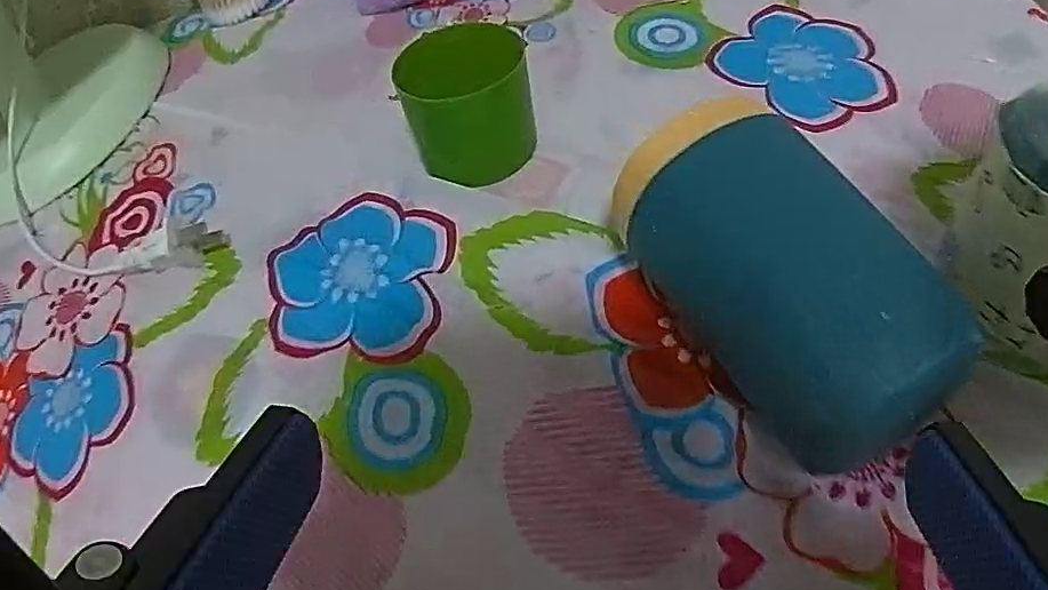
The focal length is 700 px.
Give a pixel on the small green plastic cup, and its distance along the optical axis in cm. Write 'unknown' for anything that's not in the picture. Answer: (466, 103), 24.6 cm
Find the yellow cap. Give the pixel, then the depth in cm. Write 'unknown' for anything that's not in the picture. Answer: (671, 141), 20.8 cm
